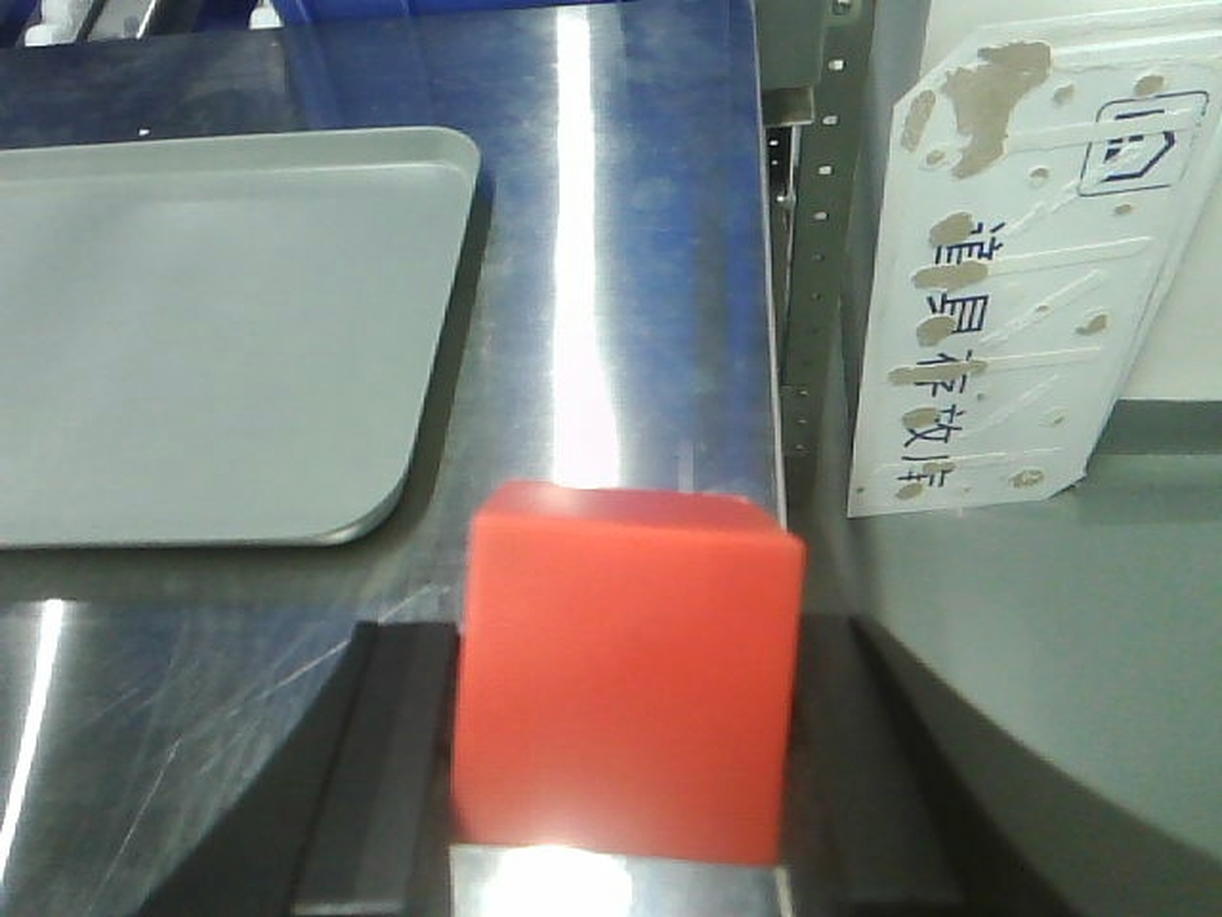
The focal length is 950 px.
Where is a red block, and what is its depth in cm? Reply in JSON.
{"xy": [631, 629], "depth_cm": 9.4}
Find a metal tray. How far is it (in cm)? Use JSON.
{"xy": [222, 304], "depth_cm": 41.9}
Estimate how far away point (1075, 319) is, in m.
0.97
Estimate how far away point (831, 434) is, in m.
1.19
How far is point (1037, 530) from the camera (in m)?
1.17
